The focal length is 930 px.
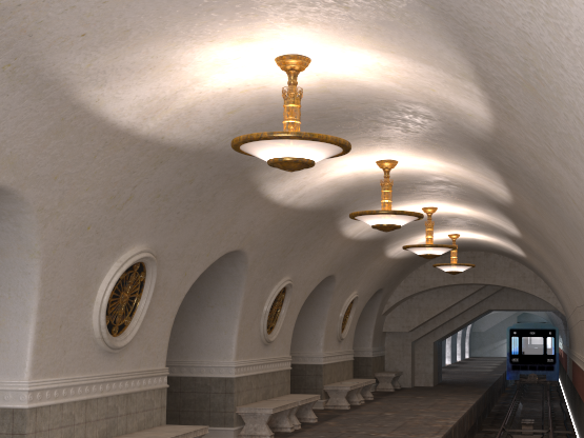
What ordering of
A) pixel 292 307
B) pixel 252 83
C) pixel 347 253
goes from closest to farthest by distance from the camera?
pixel 252 83, pixel 292 307, pixel 347 253

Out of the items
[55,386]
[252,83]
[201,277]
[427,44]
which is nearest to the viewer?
[427,44]

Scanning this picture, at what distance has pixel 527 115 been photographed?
6.53 m

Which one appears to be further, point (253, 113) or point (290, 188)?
point (290, 188)

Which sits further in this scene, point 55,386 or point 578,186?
point 55,386

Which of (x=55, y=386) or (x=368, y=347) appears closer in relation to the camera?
(x=55, y=386)

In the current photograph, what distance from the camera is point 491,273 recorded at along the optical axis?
2613 cm

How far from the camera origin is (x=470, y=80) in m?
6.89

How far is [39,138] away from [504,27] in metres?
4.16

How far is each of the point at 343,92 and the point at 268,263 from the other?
6.35 metres

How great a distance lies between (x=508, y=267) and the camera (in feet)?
85.4

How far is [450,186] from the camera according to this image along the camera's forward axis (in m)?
14.3

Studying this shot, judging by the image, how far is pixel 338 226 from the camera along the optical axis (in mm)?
16432

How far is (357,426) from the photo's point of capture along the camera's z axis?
54.4 feet

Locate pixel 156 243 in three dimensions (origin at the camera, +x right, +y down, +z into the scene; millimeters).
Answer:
(-1546, 288, 10864)

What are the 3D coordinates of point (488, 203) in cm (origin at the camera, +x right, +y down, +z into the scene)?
(313, -25, 1470)

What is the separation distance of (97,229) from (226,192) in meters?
2.30

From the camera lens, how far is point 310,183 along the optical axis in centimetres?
1302

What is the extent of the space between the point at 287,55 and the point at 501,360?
49158 millimetres

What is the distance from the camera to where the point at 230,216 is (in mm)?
12217

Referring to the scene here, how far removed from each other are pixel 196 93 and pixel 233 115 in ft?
3.00

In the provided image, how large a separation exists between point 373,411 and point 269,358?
4257mm

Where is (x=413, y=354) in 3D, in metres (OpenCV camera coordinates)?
(3.73, 4.17, 28.44)
